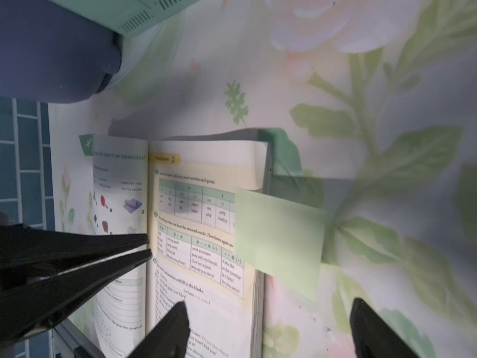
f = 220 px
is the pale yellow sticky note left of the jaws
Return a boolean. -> false
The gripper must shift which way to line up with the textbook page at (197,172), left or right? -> left
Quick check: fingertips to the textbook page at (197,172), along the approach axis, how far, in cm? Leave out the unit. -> 12.3
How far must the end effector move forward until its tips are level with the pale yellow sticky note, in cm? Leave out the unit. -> 6.1
